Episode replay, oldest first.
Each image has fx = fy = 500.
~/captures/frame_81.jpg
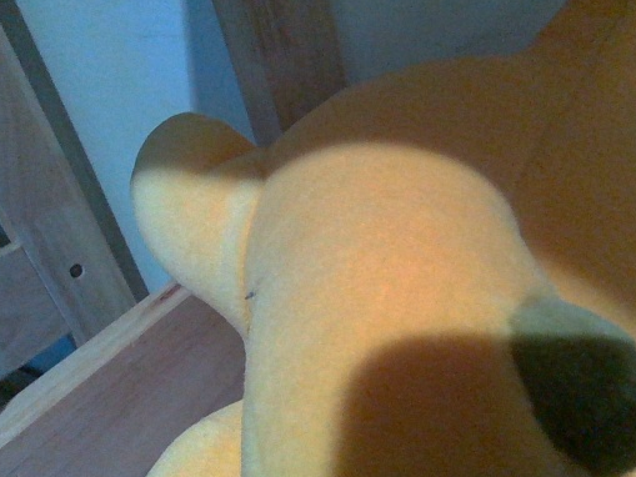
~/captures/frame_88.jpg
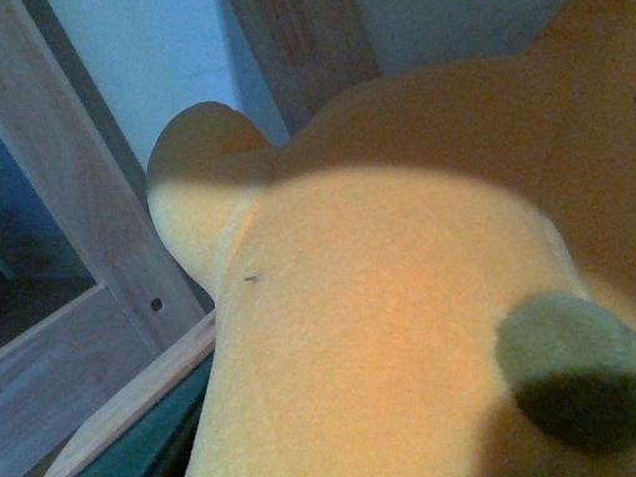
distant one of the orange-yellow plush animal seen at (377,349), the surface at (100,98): The surface at (100,98).
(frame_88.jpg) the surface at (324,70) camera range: 231 millimeters.
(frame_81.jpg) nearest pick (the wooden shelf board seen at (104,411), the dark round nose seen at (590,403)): The dark round nose.
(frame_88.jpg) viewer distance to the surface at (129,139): 455 millimeters.
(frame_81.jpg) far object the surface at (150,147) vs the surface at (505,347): The surface at (150,147).
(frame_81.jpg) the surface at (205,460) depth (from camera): 109 millimeters.
